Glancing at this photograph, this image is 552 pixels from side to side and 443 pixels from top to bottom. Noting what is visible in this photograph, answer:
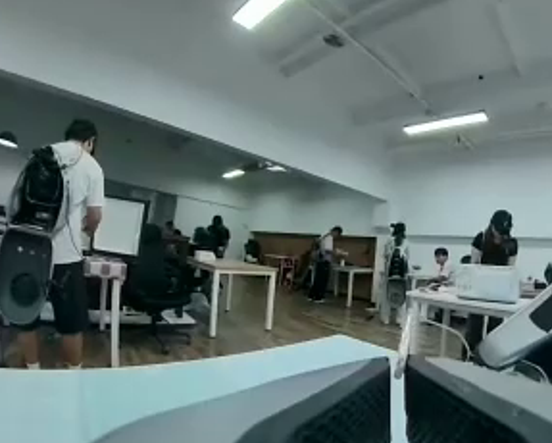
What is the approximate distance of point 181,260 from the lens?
3202 millimetres

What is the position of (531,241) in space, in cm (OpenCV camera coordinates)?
(367.2, 33.0, 313.8)

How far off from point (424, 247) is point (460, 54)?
311.3 centimetres

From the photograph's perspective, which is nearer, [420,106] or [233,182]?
[420,106]

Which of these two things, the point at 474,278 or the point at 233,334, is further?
the point at 233,334

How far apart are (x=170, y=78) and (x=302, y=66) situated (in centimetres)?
159.0

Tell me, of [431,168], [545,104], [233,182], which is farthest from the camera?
[233,182]

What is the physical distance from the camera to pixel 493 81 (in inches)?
109.61

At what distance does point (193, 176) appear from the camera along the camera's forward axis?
20.184 ft

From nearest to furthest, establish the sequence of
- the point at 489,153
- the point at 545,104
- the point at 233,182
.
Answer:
the point at 545,104
the point at 489,153
the point at 233,182

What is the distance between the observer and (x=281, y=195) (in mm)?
6314

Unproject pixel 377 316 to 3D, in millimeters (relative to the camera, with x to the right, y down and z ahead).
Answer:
(1410, 1418, 3958)

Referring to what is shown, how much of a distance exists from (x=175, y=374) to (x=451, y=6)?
3406 millimetres

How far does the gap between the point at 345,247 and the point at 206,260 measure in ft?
9.466

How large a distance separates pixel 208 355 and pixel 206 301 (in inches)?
67.79

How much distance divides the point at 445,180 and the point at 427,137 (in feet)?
2.738

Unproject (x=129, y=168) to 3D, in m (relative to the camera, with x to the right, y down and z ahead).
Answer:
(-2.755, -0.944, 5.601)

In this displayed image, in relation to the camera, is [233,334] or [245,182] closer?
[233,334]

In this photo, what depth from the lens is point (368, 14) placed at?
2.491 meters

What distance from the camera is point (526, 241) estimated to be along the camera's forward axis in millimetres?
3208

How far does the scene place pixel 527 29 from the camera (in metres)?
1.882

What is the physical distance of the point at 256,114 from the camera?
373.5cm

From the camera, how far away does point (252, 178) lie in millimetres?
6624
